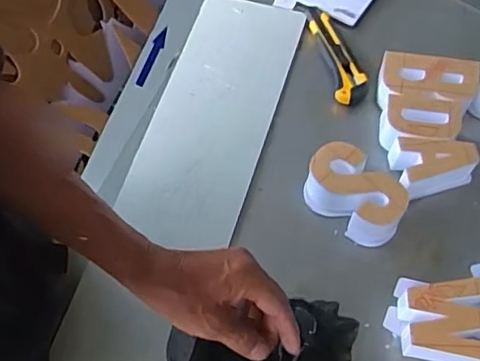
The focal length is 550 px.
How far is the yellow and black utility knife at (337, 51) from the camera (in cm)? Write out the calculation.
Edge pixels: (316, 8), (352, 106)
True size parallel to the image plane ~ 13.1 cm
Size in pixels = sqrt((352 - 316)**2 + (106 - 8)**2) = 104 px
Depth = focal length * true size / size in pixels = 550 * 13.1 / 104 = 69.3 cm
